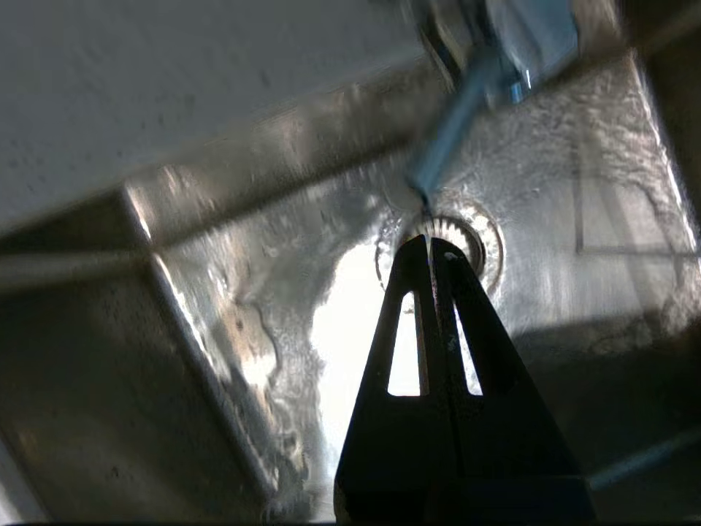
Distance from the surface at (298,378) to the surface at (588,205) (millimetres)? The distance is about 311 millimetres.
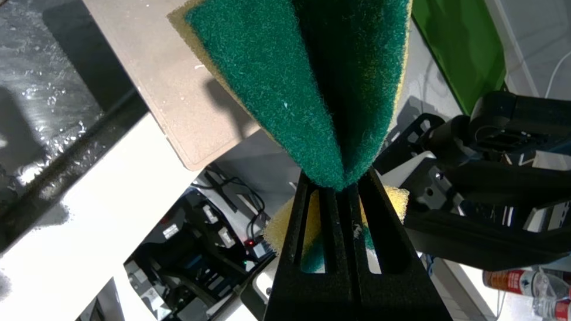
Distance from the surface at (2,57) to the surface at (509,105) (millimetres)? The distance is about 756 millimetres.
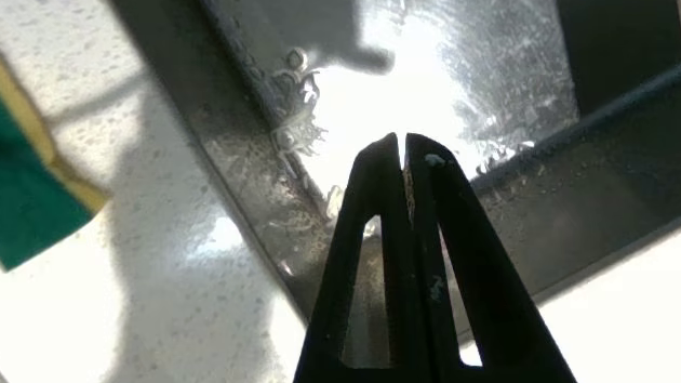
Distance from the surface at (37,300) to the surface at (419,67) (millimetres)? The distance is about 337 millimetres.
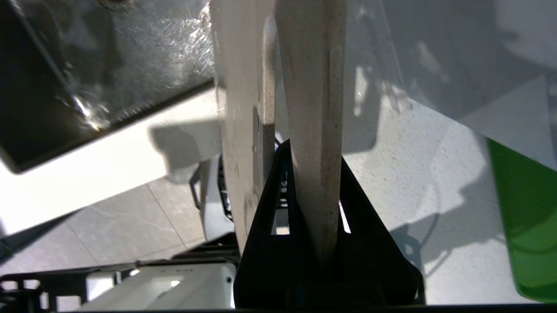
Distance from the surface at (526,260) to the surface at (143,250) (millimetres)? The distance is about 1625 millimetres.
